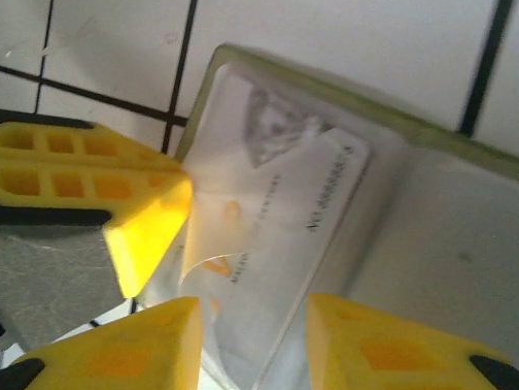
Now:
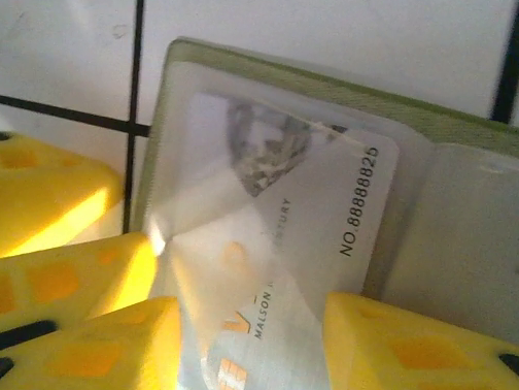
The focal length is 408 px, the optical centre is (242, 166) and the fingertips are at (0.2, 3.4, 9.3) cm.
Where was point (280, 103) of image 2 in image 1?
[290, 101]
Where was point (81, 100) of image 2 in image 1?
[131, 92]
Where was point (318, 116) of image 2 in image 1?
[316, 112]
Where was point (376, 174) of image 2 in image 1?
[348, 168]
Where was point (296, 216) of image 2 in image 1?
[281, 190]
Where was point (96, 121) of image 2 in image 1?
[141, 110]
